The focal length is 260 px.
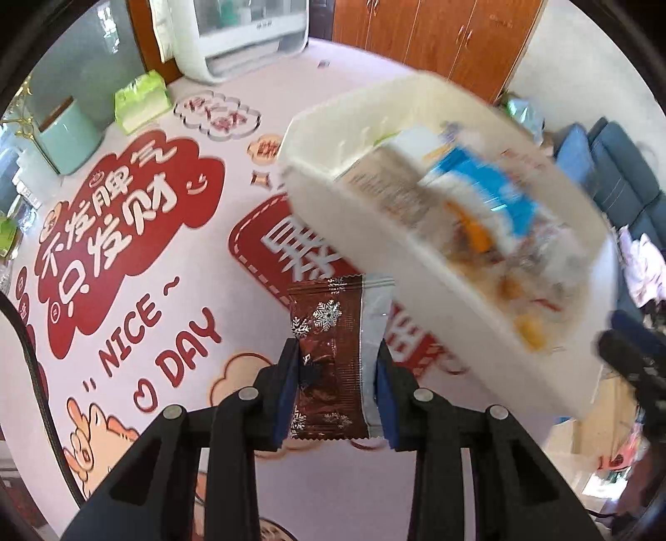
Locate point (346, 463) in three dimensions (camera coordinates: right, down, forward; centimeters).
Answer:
(1.2, 13.8, 15.9)

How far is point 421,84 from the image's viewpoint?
0.229 m

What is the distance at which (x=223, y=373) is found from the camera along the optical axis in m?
0.177

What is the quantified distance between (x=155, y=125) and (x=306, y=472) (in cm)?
50.3

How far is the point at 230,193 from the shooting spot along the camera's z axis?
23.7 cm

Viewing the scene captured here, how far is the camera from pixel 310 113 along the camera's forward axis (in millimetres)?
163

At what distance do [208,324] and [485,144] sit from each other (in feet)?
1.180

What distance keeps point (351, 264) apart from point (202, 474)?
220 mm

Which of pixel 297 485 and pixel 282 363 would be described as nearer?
pixel 282 363

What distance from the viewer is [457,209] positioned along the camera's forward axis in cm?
15.8

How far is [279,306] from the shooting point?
7.85 inches

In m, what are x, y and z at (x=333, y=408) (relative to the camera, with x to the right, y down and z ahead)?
(0.001, 0.056, 0.104)

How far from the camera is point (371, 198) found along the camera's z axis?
0.188 meters

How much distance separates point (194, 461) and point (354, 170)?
0.220 meters

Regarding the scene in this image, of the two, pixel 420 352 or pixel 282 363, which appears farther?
pixel 420 352

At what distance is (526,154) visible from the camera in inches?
8.06

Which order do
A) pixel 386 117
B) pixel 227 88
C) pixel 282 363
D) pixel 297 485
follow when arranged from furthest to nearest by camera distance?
pixel 227 88
pixel 386 117
pixel 297 485
pixel 282 363

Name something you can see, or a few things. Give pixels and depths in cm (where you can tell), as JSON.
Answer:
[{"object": "tub", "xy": [374, 216], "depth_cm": 13.2}, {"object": "brown wrapper", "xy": [329, 358], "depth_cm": 11.2}, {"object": "table", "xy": [125, 437]}]
